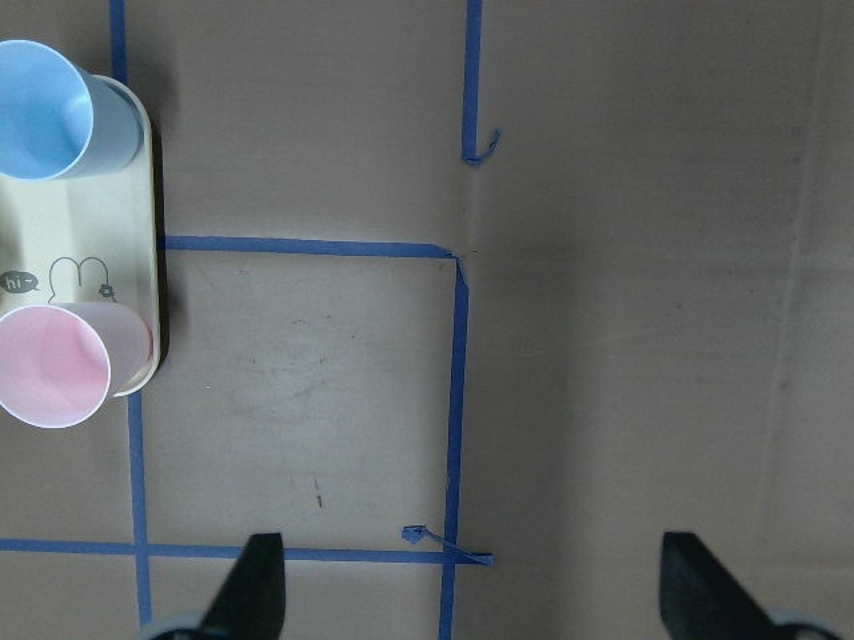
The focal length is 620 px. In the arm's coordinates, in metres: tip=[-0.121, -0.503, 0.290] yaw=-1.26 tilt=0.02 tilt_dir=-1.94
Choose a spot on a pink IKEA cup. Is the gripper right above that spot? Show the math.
Pink IKEA cup: at (72, 354)
Where the gripper would land: (443, 349)
Gap right in the picture ≈ -0.265 m
Gap up in the picture ≈ 0.005 m
Picture right, in the arm's axes = (cos(yaw), sin(yaw)) = (cos(-1.26), sin(-1.26)) = (0.306, -0.952)
Picture up, in the arm's axes = (-sin(yaw), cos(yaw)) = (0.952, 0.306)
Move = gap right × picture right + gap up × picture up = -0.265 × (0.306, -0.952) + 0.005 × (0.952, 0.306) = (-0.076, 0.254) m
Target = tip + move = (-0.121, -0.503) + (-0.076, 0.254) = (-0.197, -0.249) m
Distance to move = √((-0.076)² + 0.254²) = 0.265 m
Lined up (within 0.02 m)? 0.265 ≥ 0.02, so no
